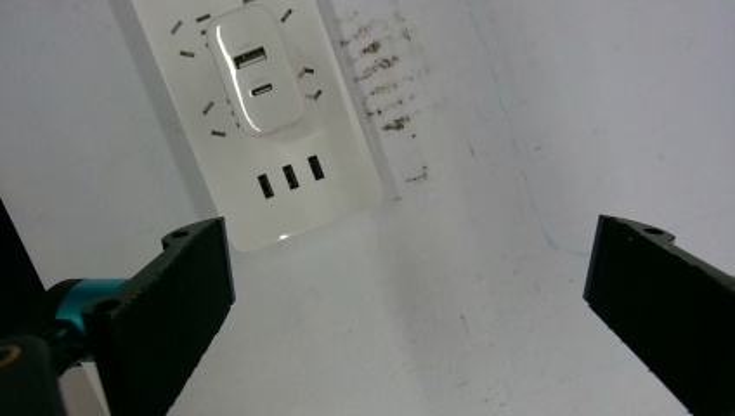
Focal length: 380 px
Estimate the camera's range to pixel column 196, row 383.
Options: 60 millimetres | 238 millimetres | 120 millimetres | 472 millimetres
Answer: 238 millimetres
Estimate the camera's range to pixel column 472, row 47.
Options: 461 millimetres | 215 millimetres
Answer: 215 millimetres
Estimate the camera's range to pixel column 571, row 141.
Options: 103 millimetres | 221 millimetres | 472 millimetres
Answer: 221 millimetres
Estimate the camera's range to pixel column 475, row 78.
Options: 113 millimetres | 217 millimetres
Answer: 217 millimetres
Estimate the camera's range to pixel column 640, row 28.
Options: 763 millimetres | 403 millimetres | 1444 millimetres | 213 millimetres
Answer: 213 millimetres
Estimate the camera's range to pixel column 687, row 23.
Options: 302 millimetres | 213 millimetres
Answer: 213 millimetres
